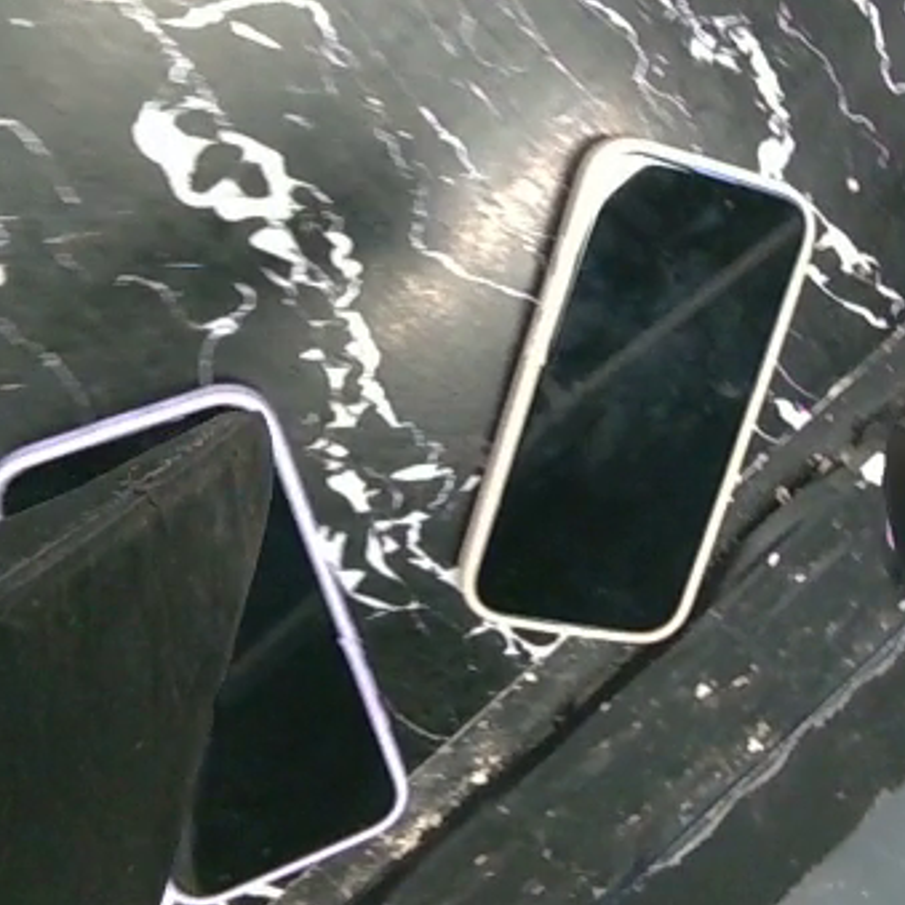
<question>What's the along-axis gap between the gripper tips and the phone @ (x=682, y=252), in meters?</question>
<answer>About 0.130 meters.</answer>
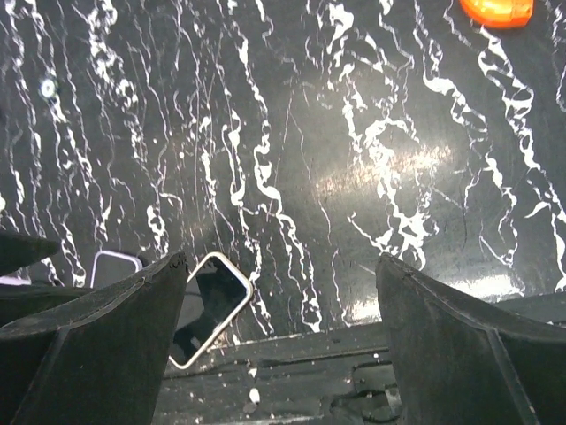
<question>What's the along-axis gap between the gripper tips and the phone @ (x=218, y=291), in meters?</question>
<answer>About 0.127 meters.</answer>
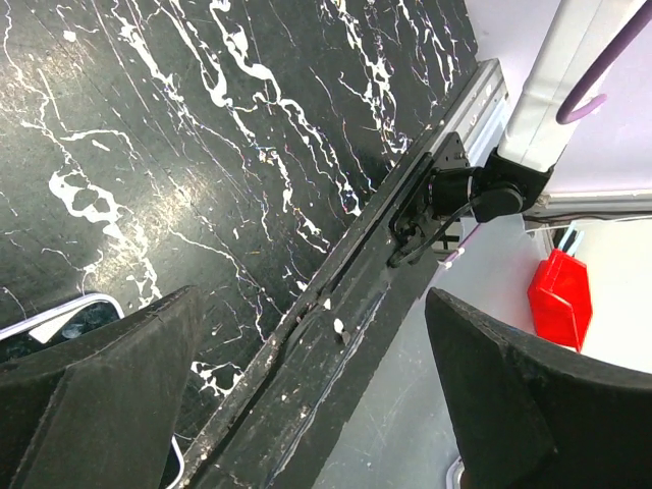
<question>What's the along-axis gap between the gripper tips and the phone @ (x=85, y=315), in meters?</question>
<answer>About 0.040 meters.</answer>
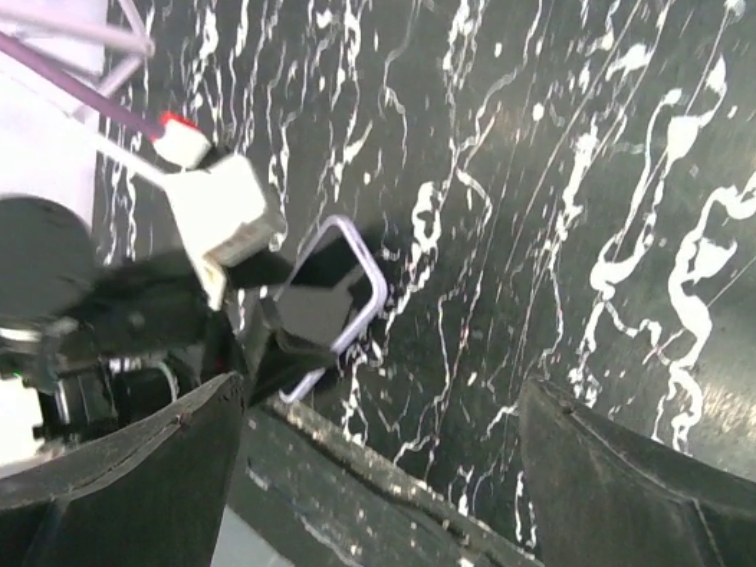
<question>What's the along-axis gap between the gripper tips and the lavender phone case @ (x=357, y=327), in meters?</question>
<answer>About 0.179 meters.</answer>
